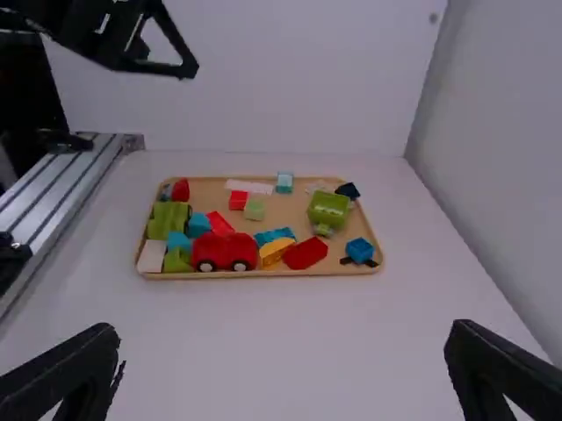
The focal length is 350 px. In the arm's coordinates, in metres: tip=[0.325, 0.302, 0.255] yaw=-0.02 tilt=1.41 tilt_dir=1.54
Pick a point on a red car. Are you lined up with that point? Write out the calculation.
Red car: pixel (233, 252)
Going straight down, the gripper lands: below the image
Offset right in the image ~ -0.053 m
Offset up in the image ~ 0.320 m
Image right, in the arm's axes = (cos(yaw), sin(yaw)) = (cos(-0.02), sin(-0.02)) = (1.000, -0.020)
Image up, in the arm's axes = (-sin(yaw), cos(yaw)) = (0.020, 1.000)
Move = offset right * image right + offset up * image up = -0.053 * (1.000, -0.020) + 0.320 * (0.020, 1.000) = (-0.047, 0.321) m
Goal = tip + move = (0.325, 0.302) + (-0.047, 0.321) = (0.278, 0.623) m
Distance to move = sqrt((-0.047)**2 + 0.321**2) = 0.324 m
Lined up (within 0.02 m)? 0.324 >= 0.02, so no
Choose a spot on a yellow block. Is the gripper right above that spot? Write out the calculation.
Yellow block: pixel (272, 250)
Going straight down, the gripper lands: below the image
Offset right in the image ~ 0.003 m
Offset up in the image ~ 0.326 m
Image right, in the arm's axes = (cos(yaw), sin(yaw)) = (cos(-0.02), sin(-0.02)) = (1.000, -0.020)
Image up, in the arm's axes = (-sin(yaw), cos(yaw)) = (0.020, 1.000)
Move = offset right * image right + offset up * image up = 0.003 * (1.000, -0.020) + 0.326 * (0.020, 1.000) = (0.010, 0.326) m
Goal = tip + move = (0.325, 0.302) + (0.010, 0.326) = (0.335, 0.628) m
Distance to move = sqrt(0.010**2 + 0.326**2) = 0.326 m
Lined up (within 0.02 m)? 0.326 >= 0.02, so no
